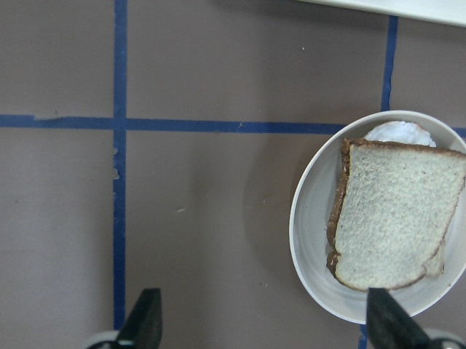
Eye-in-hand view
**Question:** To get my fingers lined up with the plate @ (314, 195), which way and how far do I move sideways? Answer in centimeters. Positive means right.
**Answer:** +6.0

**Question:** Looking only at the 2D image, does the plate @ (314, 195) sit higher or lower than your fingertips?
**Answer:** higher

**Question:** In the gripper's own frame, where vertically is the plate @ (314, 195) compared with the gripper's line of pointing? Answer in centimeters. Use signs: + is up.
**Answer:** +2.1

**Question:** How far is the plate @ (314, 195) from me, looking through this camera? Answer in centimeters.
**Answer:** 31.3

